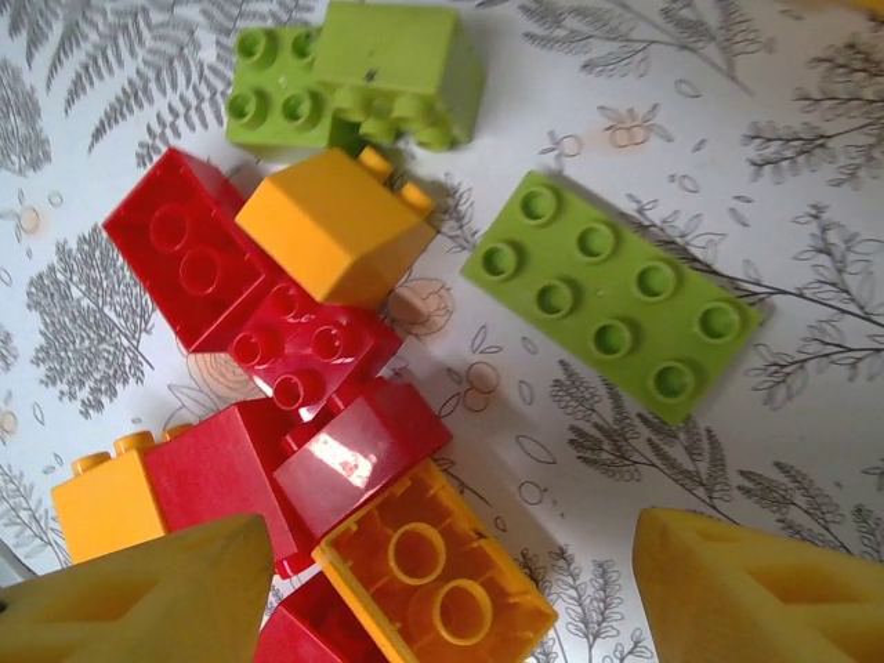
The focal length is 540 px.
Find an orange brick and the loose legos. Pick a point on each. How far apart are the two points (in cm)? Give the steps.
Orange brick: pixel (435, 587), depth: about 12.2 cm
Loose legos: pixel (297, 346), depth: about 13.6 cm
Gap across the image: about 6.5 cm
Depth gap = 13.6 - 12.2 = 1.4 cm
Distance = sqrt(gap across the image^2 + depth gap^2) = sqrt(6.5^2 + 1.4^2) = 6.6 cm
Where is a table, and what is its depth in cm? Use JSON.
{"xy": [829, 166], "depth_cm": 12.3}
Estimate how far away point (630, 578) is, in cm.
13.2
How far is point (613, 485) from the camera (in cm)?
13.4
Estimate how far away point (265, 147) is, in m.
0.145
